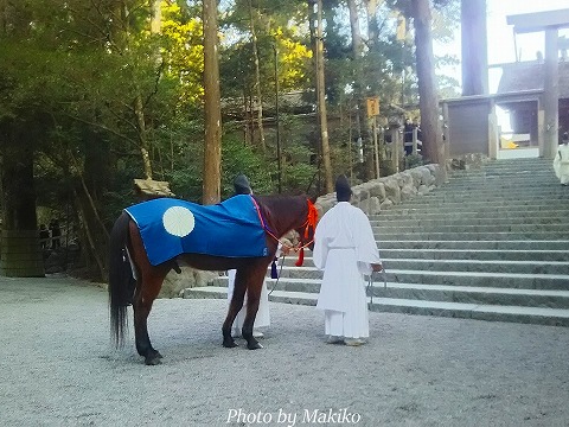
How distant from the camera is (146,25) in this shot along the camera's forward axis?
50.7 ft

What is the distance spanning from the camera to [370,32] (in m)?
21.3

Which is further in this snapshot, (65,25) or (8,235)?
(8,235)

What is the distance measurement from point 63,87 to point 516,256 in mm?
9601

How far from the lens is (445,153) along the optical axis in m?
18.9

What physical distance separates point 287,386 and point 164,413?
3.19 ft

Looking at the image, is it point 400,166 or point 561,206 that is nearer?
point 561,206

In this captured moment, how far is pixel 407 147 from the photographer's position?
21.1 metres

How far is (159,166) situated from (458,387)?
453 inches

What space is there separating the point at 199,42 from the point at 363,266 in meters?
13.6

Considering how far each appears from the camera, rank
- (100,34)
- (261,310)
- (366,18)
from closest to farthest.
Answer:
(261,310), (100,34), (366,18)

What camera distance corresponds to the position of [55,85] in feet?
42.4

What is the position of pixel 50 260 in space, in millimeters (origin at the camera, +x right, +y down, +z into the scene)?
(-8430, 1687, 22147)

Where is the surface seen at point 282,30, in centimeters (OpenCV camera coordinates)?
(-6, -657, 2197)

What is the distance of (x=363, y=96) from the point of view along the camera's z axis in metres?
19.5

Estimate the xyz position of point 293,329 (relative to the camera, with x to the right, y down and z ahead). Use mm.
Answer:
(102, 1313, 6952)

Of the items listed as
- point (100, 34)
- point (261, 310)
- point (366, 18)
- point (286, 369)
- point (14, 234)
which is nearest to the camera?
point (286, 369)

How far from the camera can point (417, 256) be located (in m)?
9.94

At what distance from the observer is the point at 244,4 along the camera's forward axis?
18422 mm

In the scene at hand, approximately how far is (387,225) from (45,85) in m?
7.92

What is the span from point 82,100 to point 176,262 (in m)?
8.70

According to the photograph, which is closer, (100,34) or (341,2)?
(100,34)

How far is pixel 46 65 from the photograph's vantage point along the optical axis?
12.9m
